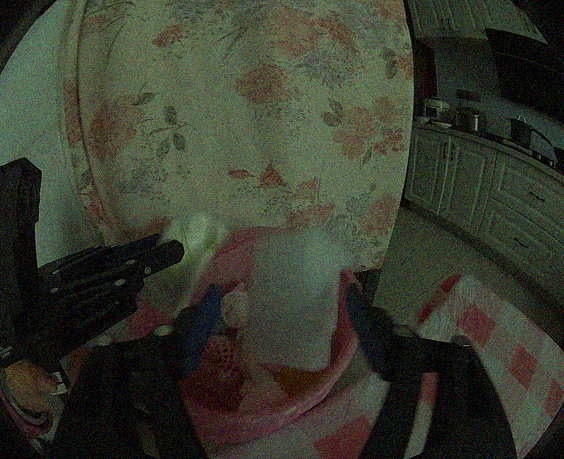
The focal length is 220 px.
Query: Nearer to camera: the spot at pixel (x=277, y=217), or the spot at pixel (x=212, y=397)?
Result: the spot at pixel (x=212, y=397)
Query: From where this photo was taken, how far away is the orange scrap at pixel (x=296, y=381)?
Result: 18.4 cm
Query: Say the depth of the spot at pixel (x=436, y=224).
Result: 146.8 cm
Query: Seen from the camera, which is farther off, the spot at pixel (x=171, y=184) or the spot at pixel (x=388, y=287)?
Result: the spot at pixel (x=388, y=287)
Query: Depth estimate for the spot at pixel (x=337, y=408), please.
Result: 15.5 cm
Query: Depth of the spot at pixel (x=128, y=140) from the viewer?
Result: 21.9 cm
